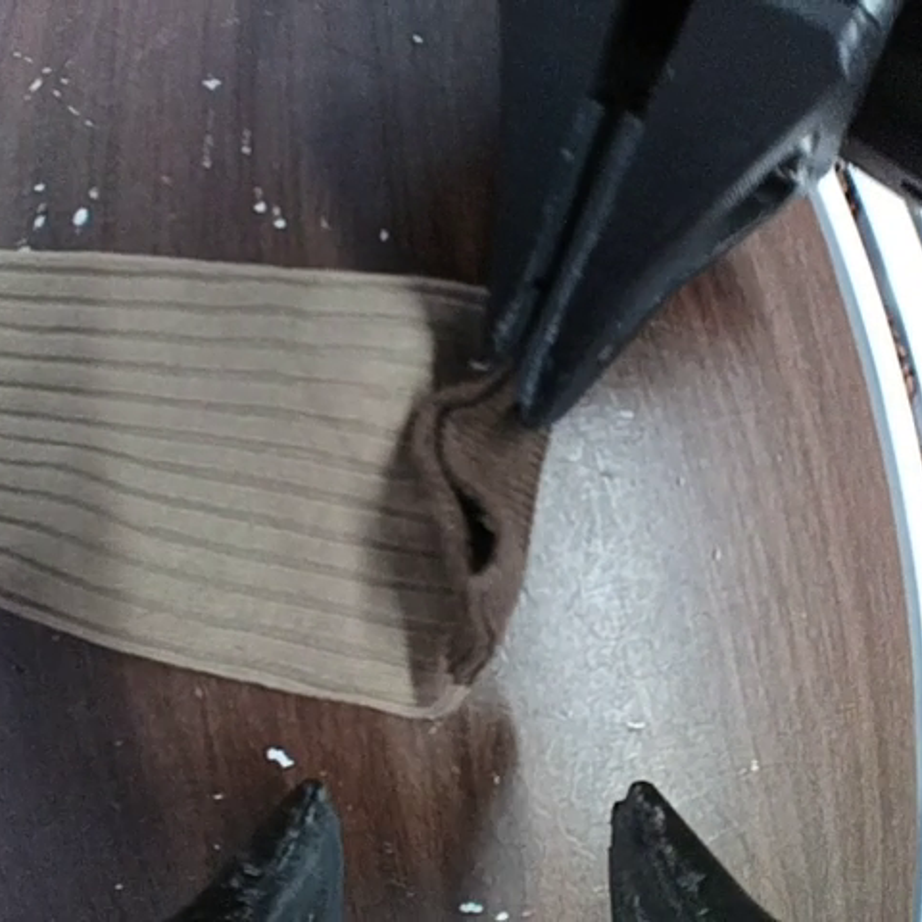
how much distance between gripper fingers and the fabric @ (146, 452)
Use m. It measures 0.088 m.
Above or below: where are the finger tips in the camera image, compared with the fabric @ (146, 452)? The finger tips appear below the fabric @ (146, 452) in the camera image.
